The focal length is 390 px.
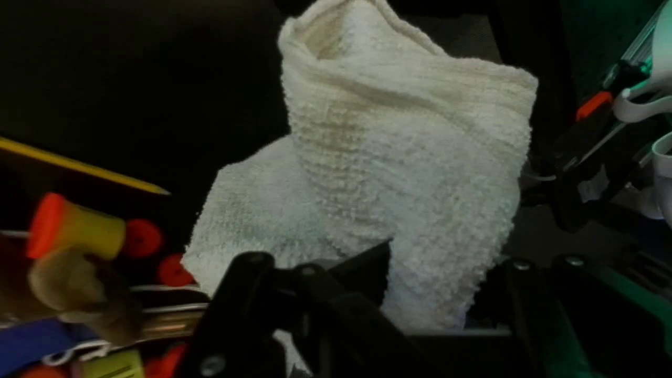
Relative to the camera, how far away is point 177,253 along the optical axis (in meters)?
0.361

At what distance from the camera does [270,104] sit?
344 mm

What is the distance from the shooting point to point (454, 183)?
0.430 feet

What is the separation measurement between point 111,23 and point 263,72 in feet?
0.373

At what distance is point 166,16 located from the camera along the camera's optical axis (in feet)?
0.920

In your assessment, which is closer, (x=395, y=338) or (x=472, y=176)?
(x=395, y=338)

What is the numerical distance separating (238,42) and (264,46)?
0.021 m

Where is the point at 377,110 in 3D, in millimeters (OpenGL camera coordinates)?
(14, 29, -139)

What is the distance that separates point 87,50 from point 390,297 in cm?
27.0

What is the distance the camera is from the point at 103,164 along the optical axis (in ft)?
0.999

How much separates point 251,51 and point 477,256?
0.864ft

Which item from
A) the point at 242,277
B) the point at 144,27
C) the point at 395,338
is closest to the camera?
the point at 395,338

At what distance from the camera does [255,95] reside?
13.21 inches

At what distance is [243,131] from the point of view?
34.3 centimetres

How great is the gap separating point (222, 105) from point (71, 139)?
0.372ft

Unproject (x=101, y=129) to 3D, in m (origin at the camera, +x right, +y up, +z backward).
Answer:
(-0.180, 0.047, -0.294)

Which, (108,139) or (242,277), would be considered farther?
(108,139)

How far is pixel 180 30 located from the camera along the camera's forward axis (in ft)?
0.944

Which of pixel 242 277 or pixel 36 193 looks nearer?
pixel 242 277

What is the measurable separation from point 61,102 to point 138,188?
3.29 inches

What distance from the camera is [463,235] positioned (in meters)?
0.129

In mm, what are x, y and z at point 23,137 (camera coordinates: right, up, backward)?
(-222, 38, -272)

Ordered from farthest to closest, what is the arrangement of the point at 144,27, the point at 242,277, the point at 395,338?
the point at 144,27, the point at 242,277, the point at 395,338
